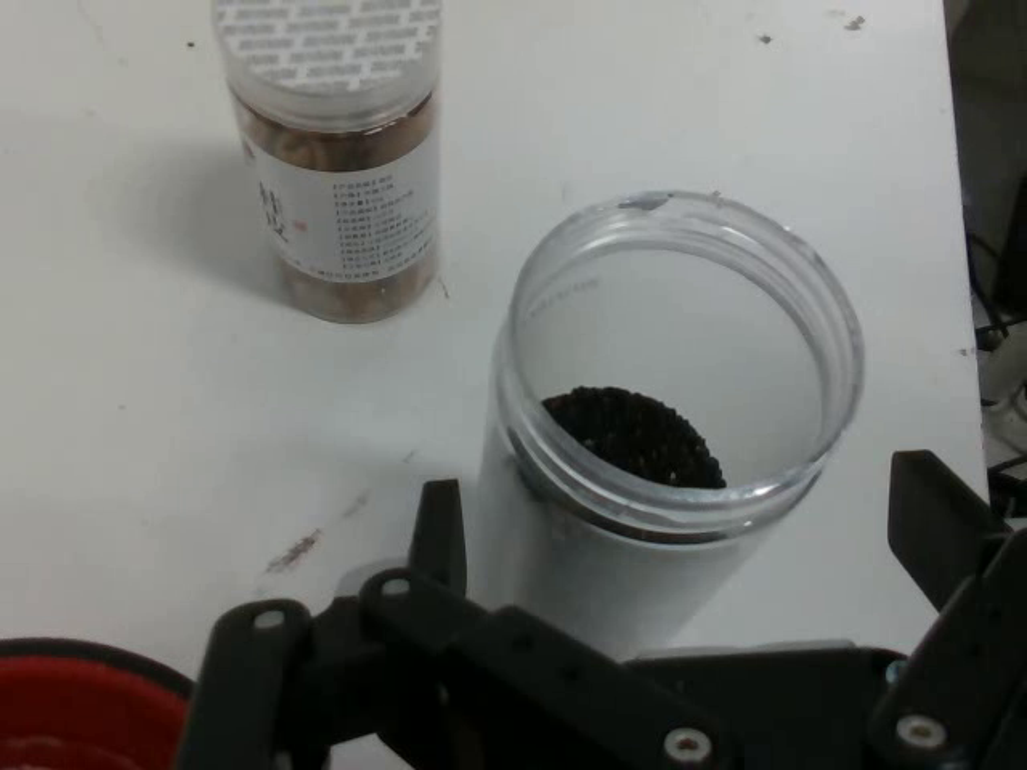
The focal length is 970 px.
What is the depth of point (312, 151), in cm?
27.9
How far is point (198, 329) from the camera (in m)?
0.356
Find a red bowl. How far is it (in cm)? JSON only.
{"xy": [84, 705], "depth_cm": 24.9}
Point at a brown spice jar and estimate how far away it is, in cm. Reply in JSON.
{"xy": [344, 303], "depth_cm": 35.0}
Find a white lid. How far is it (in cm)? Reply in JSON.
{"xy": [323, 64], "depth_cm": 26.3}
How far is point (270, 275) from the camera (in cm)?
36.9
